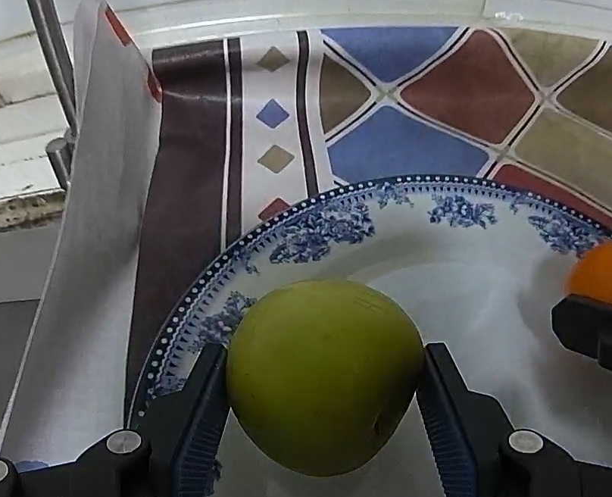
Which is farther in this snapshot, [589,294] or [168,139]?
[168,139]

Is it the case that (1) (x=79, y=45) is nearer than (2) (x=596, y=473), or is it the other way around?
(2) (x=596, y=473)

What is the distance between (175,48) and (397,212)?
13.9 centimetres

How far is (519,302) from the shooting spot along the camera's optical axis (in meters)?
0.16

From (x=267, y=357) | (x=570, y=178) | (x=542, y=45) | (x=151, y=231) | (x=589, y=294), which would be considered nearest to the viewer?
(x=267, y=357)

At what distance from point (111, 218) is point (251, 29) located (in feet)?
0.42

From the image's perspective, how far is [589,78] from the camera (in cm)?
25.2

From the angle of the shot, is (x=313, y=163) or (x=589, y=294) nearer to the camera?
(x=589, y=294)

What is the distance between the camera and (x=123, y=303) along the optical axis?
168 millimetres

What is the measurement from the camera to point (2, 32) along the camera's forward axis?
20.8 centimetres

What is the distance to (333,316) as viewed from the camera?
97 millimetres

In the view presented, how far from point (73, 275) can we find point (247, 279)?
0.06 metres

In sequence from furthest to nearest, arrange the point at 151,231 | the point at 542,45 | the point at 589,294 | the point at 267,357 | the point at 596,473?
the point at 542,45
the point at 151,231
the point at 589,294
the point at 267,357
the point at 596,473

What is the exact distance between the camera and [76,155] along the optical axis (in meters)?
0.14

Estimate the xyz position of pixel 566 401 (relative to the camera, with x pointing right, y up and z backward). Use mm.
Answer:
(90, -54, -138)

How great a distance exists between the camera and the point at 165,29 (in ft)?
0.74

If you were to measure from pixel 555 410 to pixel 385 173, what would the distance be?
131 mm

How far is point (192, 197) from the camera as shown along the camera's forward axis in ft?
0.67

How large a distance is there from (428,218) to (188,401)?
0.13 metres

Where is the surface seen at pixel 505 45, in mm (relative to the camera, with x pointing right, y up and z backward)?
(117, 119, -237)

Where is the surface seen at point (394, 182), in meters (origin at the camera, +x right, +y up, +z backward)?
(0.038, 0.028, -0.195)

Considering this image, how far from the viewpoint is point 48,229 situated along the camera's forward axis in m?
0.22

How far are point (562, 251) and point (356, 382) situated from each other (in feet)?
0.43
